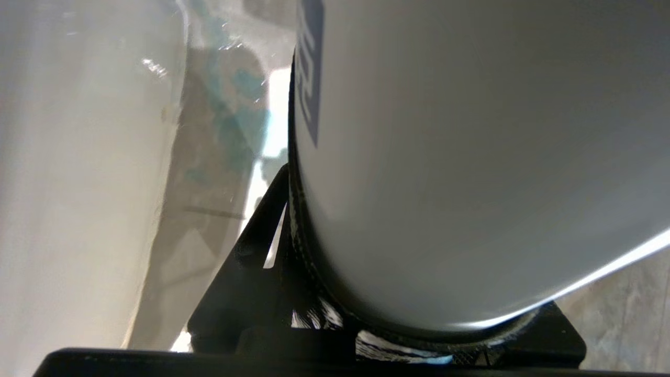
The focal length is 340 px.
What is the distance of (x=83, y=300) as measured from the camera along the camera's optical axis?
354 millimetres

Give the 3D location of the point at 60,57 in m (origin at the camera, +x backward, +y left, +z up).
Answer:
(-0.350, 0.289, 0.139)

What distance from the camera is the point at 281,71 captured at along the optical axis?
419 millimetres

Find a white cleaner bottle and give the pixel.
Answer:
(470,157)

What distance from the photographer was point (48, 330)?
1.133 feet

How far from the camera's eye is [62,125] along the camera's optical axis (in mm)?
350

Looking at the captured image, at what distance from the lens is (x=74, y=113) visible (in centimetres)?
35.3

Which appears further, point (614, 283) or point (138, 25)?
point (614, 283)

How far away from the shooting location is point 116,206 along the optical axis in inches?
14.33

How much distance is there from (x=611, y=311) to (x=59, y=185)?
0.76 meters

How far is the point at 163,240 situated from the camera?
1.265 ft

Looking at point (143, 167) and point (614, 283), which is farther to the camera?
point (614, 283)

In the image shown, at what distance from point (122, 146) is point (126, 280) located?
14.7 centimetres

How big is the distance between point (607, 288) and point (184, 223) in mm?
632

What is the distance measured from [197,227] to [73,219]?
0.12 metres

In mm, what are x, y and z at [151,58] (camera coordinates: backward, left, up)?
(-371, 205, 146)

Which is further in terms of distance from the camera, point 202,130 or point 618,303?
point 618,303

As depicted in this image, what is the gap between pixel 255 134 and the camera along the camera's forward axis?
0.41 m
